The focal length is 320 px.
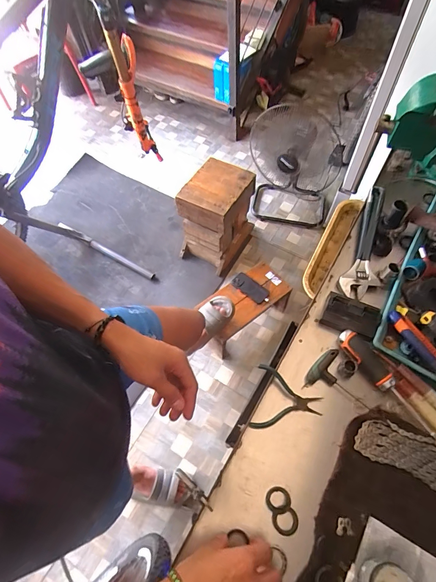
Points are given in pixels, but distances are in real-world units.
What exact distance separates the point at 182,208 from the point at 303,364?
110.9cm

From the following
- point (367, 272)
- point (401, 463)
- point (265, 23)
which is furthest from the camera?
point (265, 23)

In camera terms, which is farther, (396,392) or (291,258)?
(291,258)

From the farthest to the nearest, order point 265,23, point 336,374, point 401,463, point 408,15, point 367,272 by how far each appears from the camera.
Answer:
point 265,23, point 408,15, point 367,272, point 336,374, point 401,463

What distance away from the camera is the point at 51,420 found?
0.357 m

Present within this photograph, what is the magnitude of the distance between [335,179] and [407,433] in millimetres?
1941

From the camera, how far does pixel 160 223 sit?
191.5cm

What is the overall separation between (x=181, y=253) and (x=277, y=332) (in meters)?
0.674

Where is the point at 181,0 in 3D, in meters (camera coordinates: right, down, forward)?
(-0.232, -1.862, 2.080)

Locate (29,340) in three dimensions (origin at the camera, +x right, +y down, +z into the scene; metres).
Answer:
(-0.207, 0.054, 0.357)

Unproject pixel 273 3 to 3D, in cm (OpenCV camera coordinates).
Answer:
(32.5, -169.4, 191.2)

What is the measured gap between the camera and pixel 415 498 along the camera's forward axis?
47.1 cm

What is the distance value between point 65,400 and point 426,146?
0.917 metres

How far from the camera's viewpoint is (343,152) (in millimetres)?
1974

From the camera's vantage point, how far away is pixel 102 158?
7.558 feet

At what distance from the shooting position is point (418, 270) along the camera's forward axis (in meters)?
0.644

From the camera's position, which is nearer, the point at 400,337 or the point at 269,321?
the point at 400,337

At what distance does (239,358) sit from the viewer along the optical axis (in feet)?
4.978

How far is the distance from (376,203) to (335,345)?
35.5 centimetres

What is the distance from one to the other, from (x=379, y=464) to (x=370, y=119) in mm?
1941

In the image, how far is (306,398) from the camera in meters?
0.550

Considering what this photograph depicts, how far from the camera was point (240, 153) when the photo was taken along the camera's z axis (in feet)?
7.117

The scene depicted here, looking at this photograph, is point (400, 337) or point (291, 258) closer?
point (400, 337)
